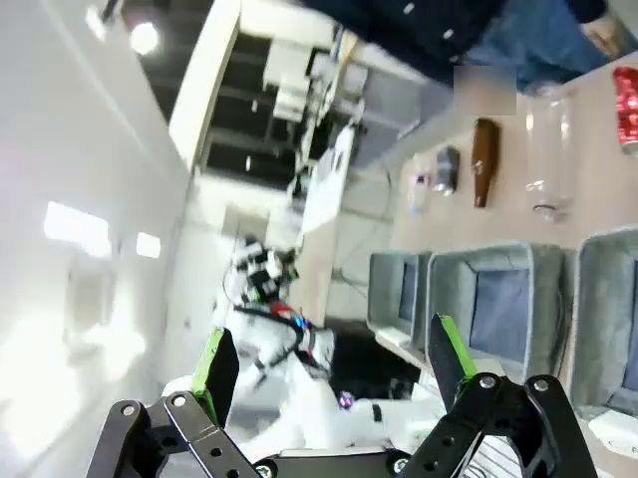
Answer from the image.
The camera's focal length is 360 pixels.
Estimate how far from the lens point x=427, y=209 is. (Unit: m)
0.99 meters, roughly.
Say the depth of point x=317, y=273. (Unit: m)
Its depth is about 2.27 meters.
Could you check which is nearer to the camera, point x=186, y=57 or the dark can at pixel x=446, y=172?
The dark can at pixel x=446, y=172 is closer to the camera.
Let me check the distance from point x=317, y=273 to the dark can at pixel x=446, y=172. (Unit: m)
They're about 1.50 meters apart.
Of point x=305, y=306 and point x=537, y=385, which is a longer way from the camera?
Point x=305, y=306, I'd say.
